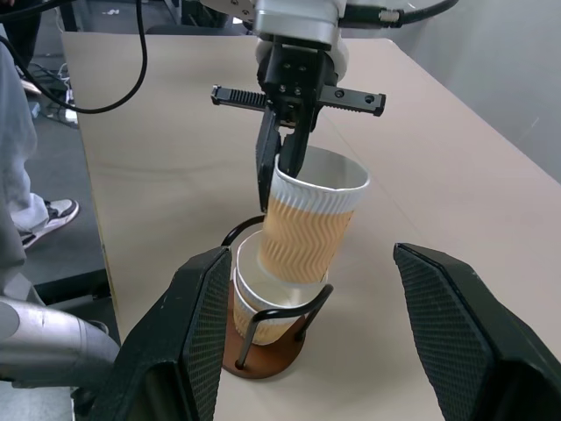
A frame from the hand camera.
Can you estimate how long the tan-yellow ribbed paper cup at (312, 205) is?
96 millimetres
How wide does the tan-yellow ribbed paper cup at (312, 205) measure?
53 millimetres
Distance of the tan-yellow ribbed paper cup at (312, 205) from the lens?
202 millimetres
